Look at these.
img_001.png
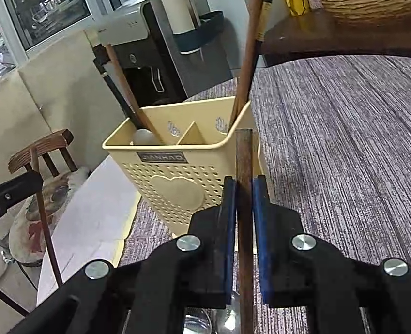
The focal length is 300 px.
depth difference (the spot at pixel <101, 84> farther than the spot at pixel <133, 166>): 79.2 centimeters
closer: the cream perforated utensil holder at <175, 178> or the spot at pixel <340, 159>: the cream perforated utensil holder at <175, 178>
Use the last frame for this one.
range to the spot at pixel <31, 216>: 75.0 centimeters
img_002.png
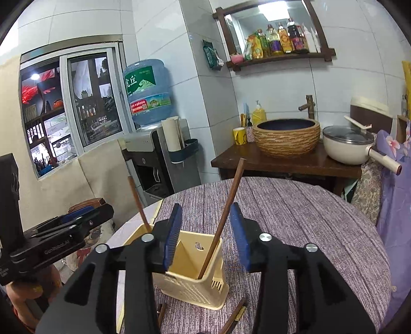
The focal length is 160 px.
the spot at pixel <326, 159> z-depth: 58.4 centimeters
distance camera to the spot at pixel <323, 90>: 71.4 centimeters
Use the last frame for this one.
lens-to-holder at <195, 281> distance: 13.6 centimeters
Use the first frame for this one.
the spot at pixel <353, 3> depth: 60.9 centimeters
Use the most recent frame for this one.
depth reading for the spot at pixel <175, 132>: 76.9 centimeters
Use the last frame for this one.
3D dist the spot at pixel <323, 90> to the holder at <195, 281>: 112.6 centimeters
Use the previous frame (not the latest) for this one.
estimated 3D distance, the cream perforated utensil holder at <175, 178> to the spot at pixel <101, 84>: 95.0 centimeters
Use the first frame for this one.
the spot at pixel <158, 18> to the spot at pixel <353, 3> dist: 56.6 centimeters
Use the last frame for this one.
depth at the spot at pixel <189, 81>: 81.4 centimeters
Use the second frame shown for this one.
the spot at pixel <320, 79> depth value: 69.3 centimeters
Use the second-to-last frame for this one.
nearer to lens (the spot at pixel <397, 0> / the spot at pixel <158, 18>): the spot at pixel <397, 0>
